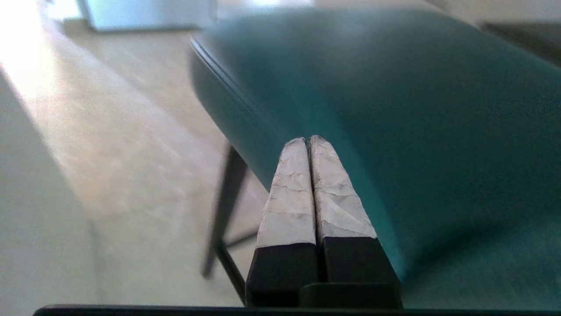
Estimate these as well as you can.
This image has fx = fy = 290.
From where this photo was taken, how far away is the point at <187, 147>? 1.046 metres
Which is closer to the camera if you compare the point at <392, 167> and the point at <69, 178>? The point at <392, 167>
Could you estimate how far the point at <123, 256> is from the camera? 0.724 metres
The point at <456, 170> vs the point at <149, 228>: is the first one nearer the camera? Yes
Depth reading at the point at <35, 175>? 0.456 metres
